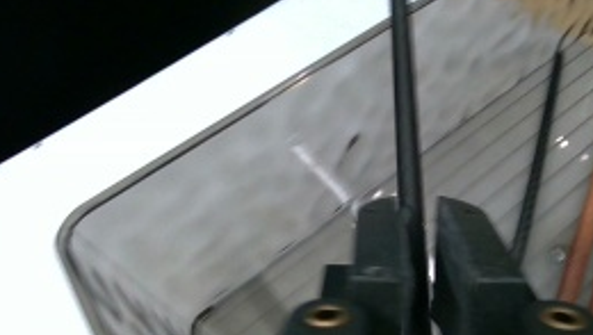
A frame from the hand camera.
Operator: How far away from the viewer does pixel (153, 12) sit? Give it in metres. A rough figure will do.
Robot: 0.48
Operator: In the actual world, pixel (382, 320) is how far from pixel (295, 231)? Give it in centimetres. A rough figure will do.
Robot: 13
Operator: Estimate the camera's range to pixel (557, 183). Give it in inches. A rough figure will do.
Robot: 8
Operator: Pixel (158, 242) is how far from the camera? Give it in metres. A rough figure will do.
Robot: 0.17
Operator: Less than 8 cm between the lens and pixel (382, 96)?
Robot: No
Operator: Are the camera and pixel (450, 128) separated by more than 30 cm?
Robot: No
